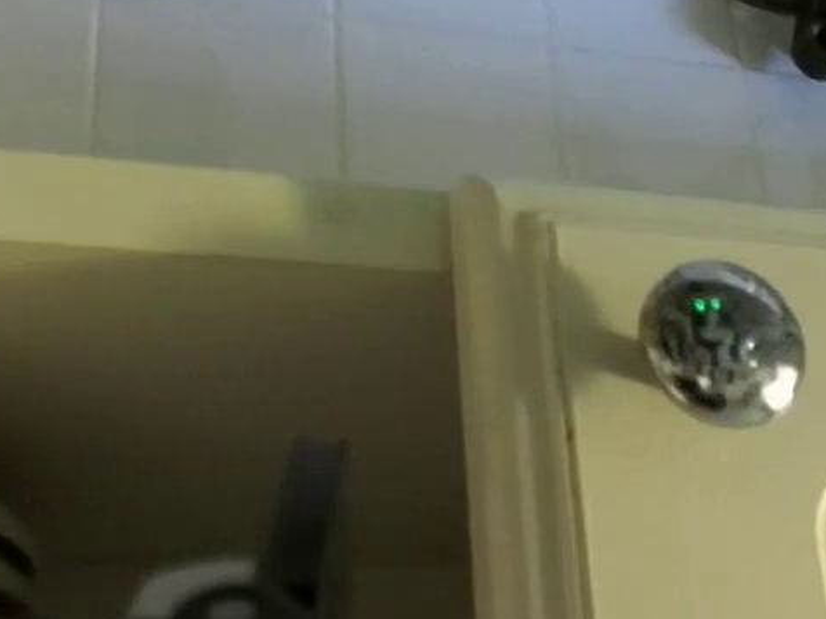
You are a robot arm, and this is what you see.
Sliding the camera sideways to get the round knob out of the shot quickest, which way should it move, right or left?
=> left
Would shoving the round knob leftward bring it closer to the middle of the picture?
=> yes
